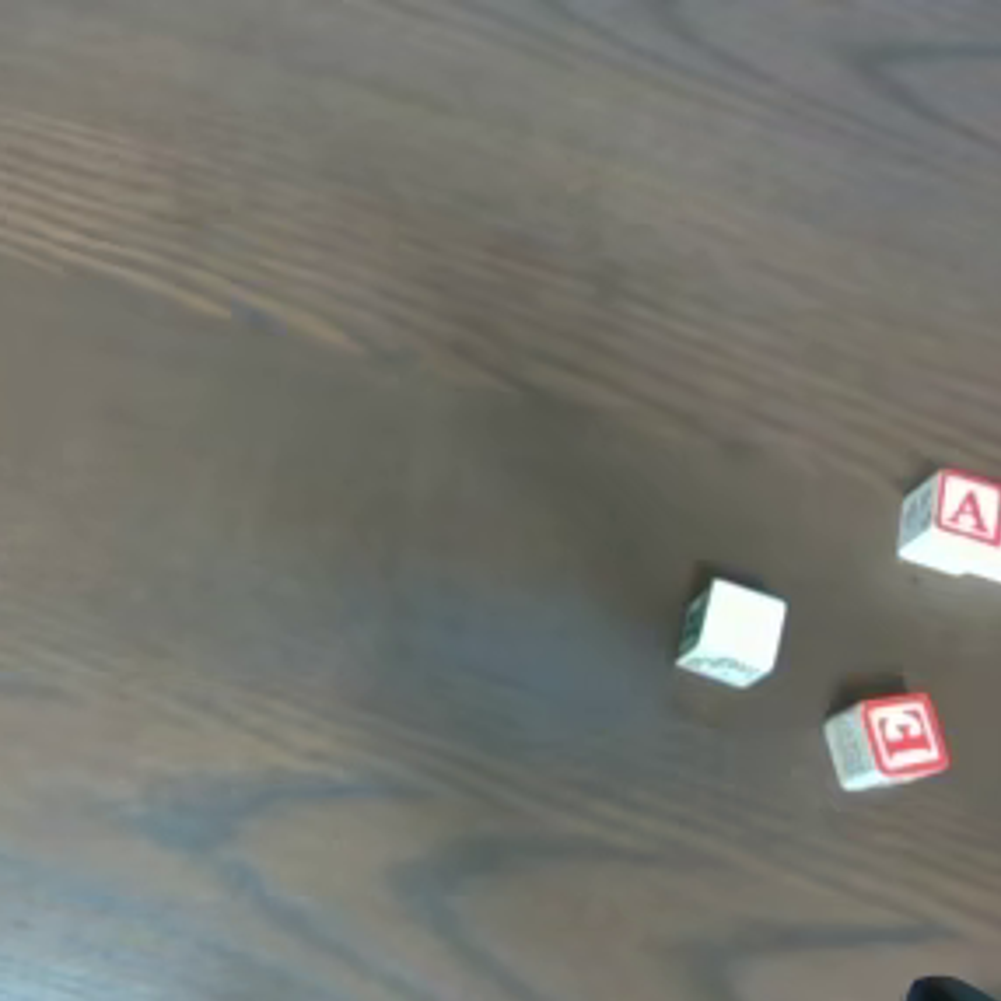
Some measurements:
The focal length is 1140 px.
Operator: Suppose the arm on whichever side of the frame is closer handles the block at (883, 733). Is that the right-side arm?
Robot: yes
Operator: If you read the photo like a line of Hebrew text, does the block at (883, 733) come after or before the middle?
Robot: before
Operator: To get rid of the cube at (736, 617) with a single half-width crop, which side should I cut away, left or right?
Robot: right
